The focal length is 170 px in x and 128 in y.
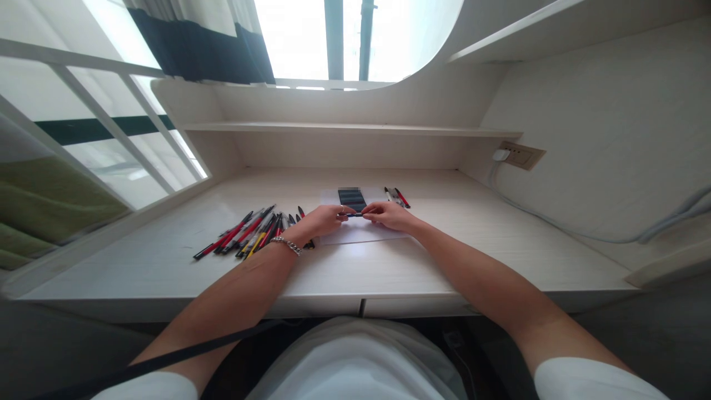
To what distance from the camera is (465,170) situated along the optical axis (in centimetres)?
82.0

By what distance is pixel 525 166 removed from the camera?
525mm

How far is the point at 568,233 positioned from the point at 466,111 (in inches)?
22.32

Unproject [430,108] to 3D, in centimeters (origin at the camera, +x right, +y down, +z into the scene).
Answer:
(26.9, -43.5, 63.0)

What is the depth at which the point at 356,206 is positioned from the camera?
0.507m

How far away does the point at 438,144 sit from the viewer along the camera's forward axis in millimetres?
855

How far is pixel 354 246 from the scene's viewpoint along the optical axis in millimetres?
366

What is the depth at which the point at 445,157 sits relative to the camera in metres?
0.858

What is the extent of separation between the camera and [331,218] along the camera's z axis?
13.68 inches

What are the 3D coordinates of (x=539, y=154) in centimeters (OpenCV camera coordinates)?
(52.3, -16.7, 49.5)

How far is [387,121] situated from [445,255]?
0.655m

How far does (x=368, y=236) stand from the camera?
1.279 feet

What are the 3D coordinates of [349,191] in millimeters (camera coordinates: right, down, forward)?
(-25, -30, 586)

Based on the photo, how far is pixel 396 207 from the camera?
37.0 centimetres
